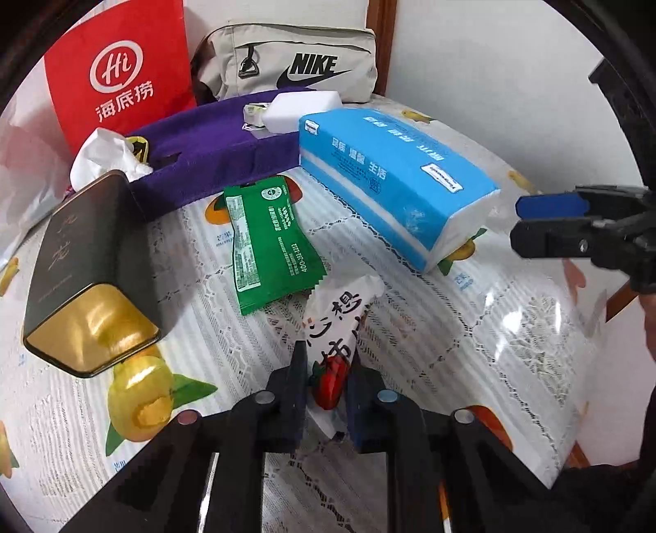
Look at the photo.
**Range to the green wipes packet at pixel (266, 242)? Tell me briefly.**
16.5 centimetres or so.

**I'd like the distance from the camera to the spot at (233, 148). Tell me briefly.**
Approximately 17.9 centimetres.

**The spot at (133, 392) is how far from the camera? Tell me briefly.**
I'd say 10.4 centimetres.

**Kindly provide the distance between the green wipes packet at pixel (266, 242) and the spot at (324, 331). Tell me briefly.**
My estimate is 8.5 centimetres.

**Out of the spot at (327, 447) and the spot at (196, 205), which is closer in? Tell me briefly.**
Going with the spot at (327, 447).

